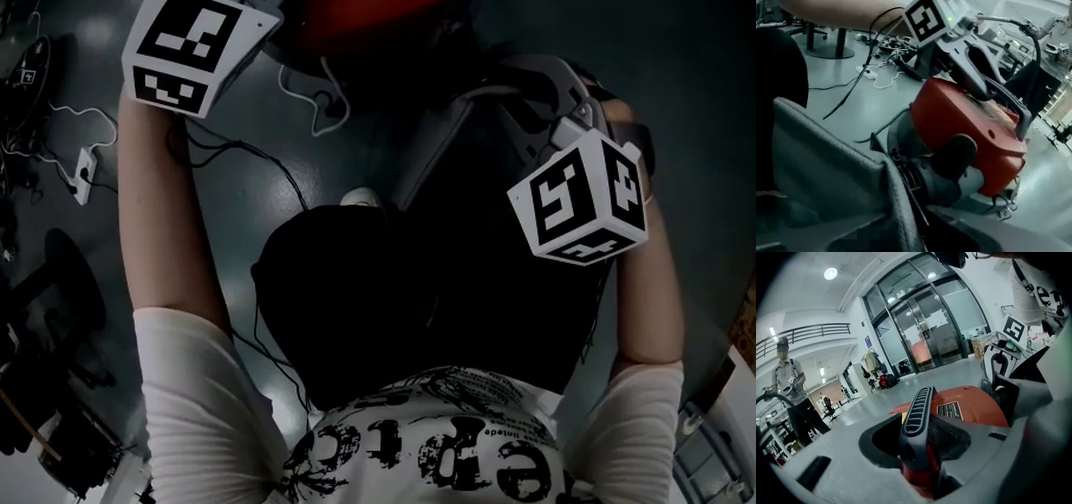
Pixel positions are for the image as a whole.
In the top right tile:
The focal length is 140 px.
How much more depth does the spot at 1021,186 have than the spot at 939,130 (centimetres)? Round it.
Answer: ~61 cm
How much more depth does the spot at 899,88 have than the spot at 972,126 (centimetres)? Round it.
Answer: ~103 cm
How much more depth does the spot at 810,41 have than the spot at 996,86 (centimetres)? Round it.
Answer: ~99 cm
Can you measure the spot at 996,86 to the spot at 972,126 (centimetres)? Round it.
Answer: ~11 cm
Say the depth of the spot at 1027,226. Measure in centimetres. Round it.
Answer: ~53 cm
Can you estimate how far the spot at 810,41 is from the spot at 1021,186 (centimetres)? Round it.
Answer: ~240 cm
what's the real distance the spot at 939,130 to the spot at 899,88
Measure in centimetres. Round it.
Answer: ~107 cm
